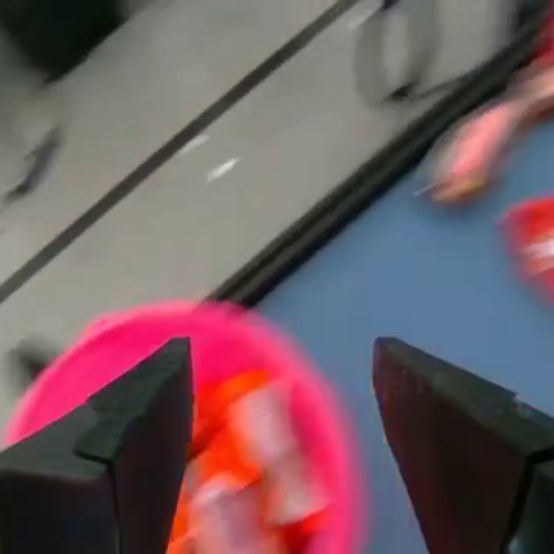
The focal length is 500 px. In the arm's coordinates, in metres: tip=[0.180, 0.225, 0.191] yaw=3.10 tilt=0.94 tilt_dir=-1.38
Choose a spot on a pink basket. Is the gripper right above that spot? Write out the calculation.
Pink basket: at (237, 343)
Spot straight below the gripper: (344, 461)
Gap right in the picture: about -0.039 m
Gap up in the picture: about 0.050 m
Picture right, in the arm's axes = (cos(yaw), sin(yaw)) = (cos(3.10), sin(3.10)) = (-0.999, 0.042)
Picture up, in the arm's axes = (-sin(yaw), cos(yaw)) = (-0.042, -0.999)
Move = gap right * picture right + gap up * picture up = -0.039 * (-0.999, 0.042) + 0.050 * (-0.042, -0.999) = (0.037, -0.052) m
Goal = tip + move = (0.180, 0.225) + (0.037, -0.052) = (0.217, 0.173) m
Distance to move = sqrt(0.037^2 + (-0.052)^2) = 0.064 m
Lined up (within 0.02 m)? 0.064 >= 0.02, so no
